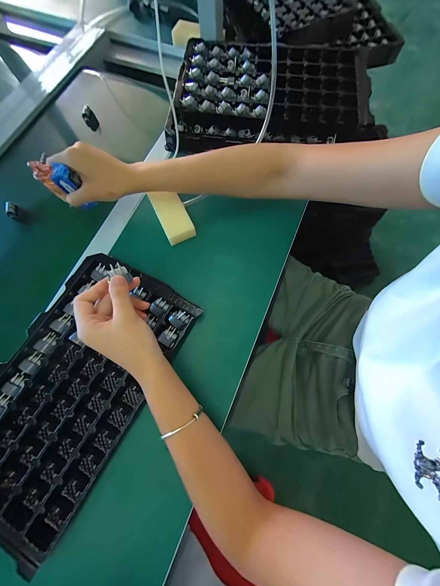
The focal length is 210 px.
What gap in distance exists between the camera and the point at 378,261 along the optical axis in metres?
0.971

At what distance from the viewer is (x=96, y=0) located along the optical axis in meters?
0.710

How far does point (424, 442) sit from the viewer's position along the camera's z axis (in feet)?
0.564

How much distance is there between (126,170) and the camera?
33.0 cm

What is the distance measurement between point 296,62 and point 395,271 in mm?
912

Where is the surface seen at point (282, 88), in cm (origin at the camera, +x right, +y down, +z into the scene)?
(12.0, -38.8, 40.6)

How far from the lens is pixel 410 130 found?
1442 millimetres

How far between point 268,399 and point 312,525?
215 millimetres

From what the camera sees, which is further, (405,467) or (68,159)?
(68,159)

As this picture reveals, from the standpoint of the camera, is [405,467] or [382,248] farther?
[382,248]

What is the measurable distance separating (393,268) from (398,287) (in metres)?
0.923

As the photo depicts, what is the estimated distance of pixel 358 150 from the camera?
0.250 meters

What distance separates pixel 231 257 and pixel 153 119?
545 millimetres

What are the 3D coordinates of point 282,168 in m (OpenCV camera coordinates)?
(0.087, -0.175, 0.299)

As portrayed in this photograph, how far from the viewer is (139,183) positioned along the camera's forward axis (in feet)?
1.123

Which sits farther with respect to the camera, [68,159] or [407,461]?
[68,159]

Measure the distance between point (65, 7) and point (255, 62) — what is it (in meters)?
0.679

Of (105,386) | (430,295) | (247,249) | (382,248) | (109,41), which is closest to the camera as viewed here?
(430,295)

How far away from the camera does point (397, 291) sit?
245 mm

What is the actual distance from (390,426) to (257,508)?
0.172 m

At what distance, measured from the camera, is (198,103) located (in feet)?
1.297

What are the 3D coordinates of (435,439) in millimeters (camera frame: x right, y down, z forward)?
(167, 114, 166)

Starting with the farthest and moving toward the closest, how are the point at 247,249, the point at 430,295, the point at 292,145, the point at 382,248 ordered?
1. the point at 382,248
2. the point at 247,249
3. the point at 292,145
4. the point at 430,295
